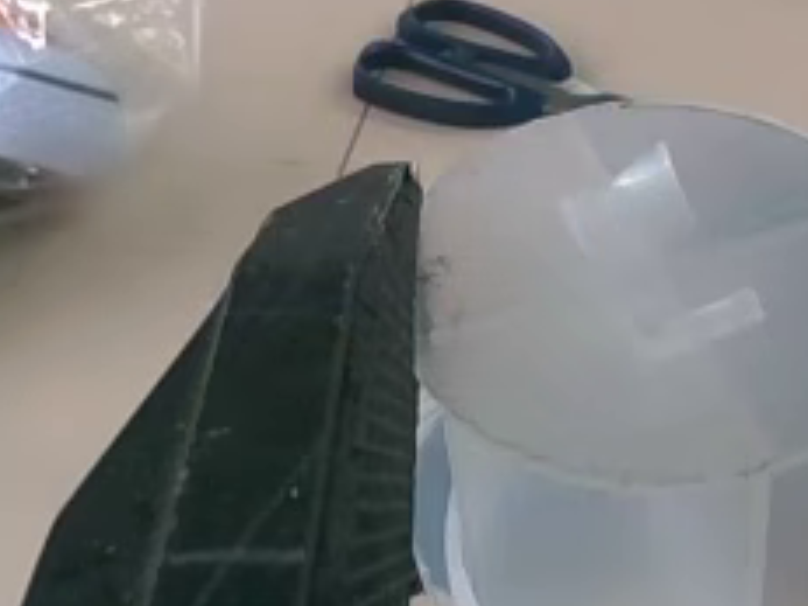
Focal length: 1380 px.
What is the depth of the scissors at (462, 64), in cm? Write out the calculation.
Actual span ≈ 9.1 cm
Edges: (373, 42), (607, 101)
Span in pixels = √((607 - 373)² + (101 - 42)²) = 241 px
Distance from the camera = focal length × actual span / span in pixels = 1380 × 9.1 / 241 = 52.1 cm
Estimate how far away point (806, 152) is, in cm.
13.0
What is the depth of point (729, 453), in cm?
9.6
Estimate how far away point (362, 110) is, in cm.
50.3
